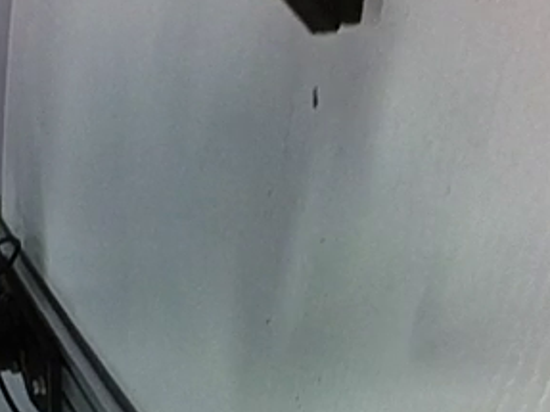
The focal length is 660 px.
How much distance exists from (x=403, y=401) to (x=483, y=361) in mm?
36

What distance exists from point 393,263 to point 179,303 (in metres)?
0.149

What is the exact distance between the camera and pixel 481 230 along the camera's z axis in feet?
0.555

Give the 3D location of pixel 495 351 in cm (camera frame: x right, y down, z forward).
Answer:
(5.9, 3.8, 16.5)

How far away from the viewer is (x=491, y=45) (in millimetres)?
163

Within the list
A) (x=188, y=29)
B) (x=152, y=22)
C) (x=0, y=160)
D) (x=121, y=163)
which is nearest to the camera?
(x=188, y=29)

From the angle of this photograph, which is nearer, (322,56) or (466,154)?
(466,154)

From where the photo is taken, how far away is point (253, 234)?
261 millimetres

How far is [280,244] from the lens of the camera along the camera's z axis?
245mm

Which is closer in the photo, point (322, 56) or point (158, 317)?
point (322, 56)

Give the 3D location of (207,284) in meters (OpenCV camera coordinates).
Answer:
(-0.030, 0.035, 0.293)

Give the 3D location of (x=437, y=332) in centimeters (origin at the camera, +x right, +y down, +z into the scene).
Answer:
(4.7, 3.6, 18.3)

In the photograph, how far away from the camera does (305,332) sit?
0.234 meters

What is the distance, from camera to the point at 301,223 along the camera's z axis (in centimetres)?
23.5

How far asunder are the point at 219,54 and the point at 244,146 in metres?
0.044

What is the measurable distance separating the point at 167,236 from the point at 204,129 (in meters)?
0.065

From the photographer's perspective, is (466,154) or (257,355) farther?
(257,355)

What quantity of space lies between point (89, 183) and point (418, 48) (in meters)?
0.289

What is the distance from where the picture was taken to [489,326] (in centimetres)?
16.7

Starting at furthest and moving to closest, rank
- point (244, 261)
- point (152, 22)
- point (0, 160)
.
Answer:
point (0, 160)
point (152, 22)
point (244, 261)

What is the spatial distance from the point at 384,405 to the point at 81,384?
0.940 feet

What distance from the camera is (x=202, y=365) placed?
0.990ft

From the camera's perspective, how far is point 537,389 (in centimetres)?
15.4
